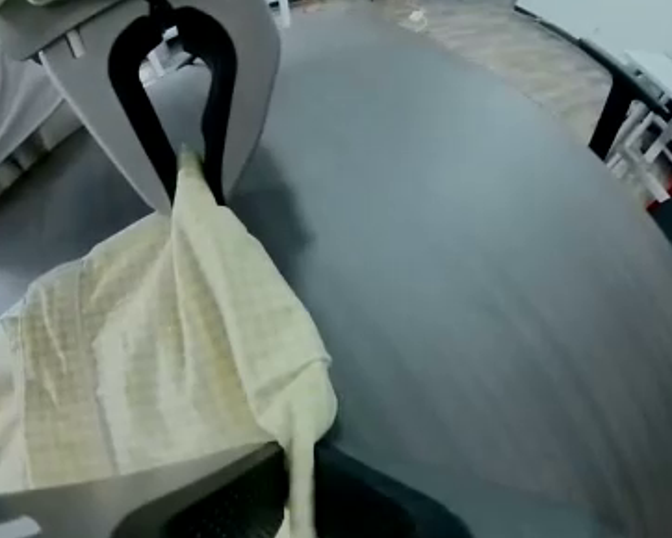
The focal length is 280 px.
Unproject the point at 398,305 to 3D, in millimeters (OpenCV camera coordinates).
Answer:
(32, 18, 143)

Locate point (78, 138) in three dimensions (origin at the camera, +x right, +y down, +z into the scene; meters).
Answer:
(-0.287, -0.162, 0.234)

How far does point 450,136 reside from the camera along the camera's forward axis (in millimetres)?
204

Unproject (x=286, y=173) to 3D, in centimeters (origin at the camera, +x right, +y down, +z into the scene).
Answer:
(-3.2, -6.5, 18.5)

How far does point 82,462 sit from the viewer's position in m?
0.09

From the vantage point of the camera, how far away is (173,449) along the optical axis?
0.10 metres

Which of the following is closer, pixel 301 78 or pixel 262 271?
pixel 262 271

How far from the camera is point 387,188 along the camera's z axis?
17.9 centimetres

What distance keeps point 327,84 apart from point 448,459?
29.3 centimetres

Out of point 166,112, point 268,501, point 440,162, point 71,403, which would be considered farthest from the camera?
point 166,112

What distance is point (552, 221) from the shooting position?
0.561ft

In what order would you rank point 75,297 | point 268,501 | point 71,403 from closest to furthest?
point 268,501, point 71,403, point 75,297

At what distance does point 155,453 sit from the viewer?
10.2 centimetres

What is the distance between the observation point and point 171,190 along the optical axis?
0.12 meters

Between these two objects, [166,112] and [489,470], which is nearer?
[489,470]

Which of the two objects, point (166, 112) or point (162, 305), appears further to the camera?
point (166, 112)

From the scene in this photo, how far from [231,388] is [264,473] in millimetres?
46

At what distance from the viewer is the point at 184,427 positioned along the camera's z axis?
0.355 ft

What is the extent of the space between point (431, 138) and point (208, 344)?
8.08 inches

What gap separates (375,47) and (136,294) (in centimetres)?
34.1

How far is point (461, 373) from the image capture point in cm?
12.8

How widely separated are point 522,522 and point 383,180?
209 millimetres

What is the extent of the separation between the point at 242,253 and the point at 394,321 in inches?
3.22
